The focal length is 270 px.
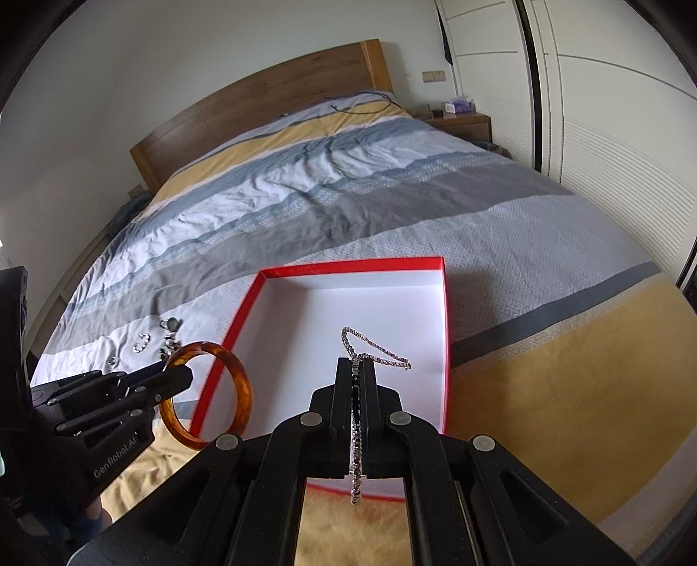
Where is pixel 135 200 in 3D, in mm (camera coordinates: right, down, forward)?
(-1670, -732, 1433)

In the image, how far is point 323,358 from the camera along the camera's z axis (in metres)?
0.247

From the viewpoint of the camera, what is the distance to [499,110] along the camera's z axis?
1087mm

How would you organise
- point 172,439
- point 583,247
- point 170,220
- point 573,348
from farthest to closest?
point 170,220 > point 583,247 > point 172,439 > point 573,348

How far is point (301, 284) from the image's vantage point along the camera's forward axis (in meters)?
0.304

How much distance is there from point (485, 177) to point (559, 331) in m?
0.327

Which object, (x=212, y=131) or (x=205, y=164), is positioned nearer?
(x=205, y=164)

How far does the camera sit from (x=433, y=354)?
22.0cm

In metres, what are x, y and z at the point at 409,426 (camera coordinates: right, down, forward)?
(0.017, 0.039, 0.074)

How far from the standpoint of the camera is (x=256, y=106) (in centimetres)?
129.4

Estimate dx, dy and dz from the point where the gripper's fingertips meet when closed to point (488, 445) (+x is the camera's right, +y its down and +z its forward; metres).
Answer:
(0.038, 0.007, -0.066)

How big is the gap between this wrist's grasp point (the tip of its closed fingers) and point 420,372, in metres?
0.103

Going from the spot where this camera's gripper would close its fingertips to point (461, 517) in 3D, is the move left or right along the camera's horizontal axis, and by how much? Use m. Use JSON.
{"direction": "right", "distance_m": 0.022}

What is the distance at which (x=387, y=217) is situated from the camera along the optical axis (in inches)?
14.79

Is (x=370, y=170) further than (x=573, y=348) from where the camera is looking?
Yes

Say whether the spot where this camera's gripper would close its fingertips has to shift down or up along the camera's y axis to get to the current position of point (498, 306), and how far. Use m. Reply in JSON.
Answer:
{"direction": "up", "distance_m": 0.028}

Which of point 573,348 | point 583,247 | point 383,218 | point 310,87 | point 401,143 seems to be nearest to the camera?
point 573,348

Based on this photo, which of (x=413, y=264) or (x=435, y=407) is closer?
(x=435, y=407)

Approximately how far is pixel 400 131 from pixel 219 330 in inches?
34.15

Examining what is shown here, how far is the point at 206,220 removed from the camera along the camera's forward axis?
0.638 metres

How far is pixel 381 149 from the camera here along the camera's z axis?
675 mm

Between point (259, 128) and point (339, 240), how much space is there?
134.8 cm

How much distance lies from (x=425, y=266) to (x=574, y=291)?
0.538ft

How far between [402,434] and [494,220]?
32.6 centimetres

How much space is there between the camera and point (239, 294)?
347 millimetres

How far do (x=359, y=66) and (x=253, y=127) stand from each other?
776mm

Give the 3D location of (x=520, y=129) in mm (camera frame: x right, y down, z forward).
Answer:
(867, -879, 1004)
